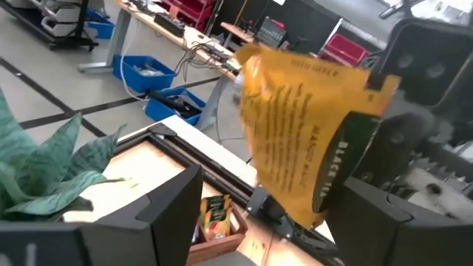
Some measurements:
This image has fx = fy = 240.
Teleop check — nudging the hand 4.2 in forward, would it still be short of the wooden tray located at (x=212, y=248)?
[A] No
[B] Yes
[B] Yes
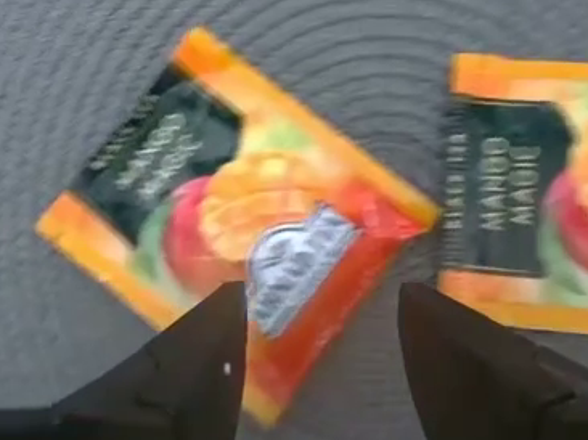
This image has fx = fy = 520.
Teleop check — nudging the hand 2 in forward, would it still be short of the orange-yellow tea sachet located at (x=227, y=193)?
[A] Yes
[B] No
[B] No
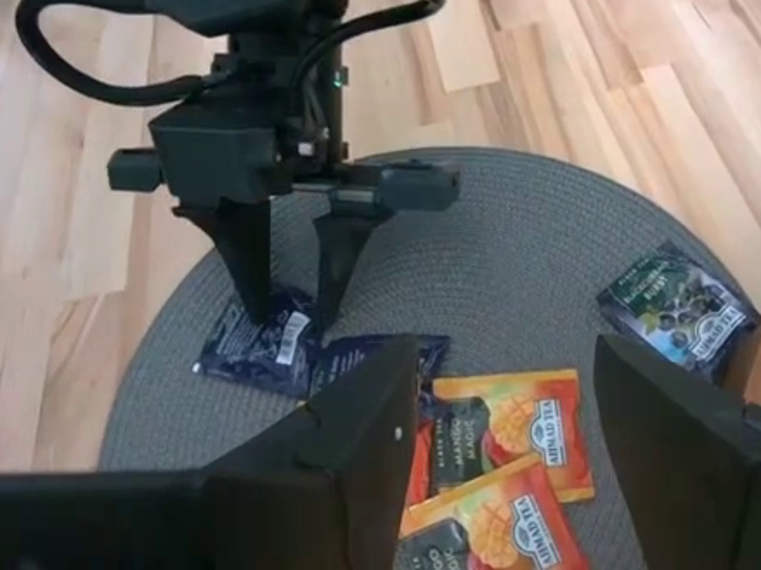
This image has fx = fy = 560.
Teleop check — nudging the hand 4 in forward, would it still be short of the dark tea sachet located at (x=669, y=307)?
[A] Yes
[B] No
[A] Yes
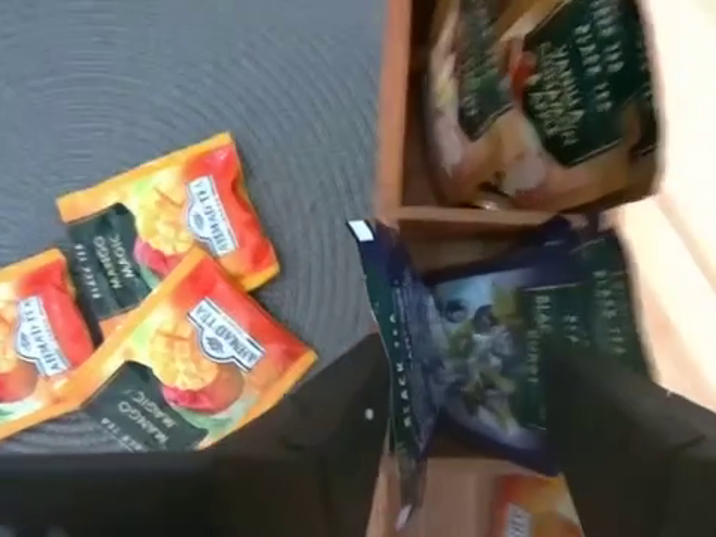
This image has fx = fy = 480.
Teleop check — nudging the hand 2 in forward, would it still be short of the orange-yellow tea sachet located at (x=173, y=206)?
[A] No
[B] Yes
[B] Yes
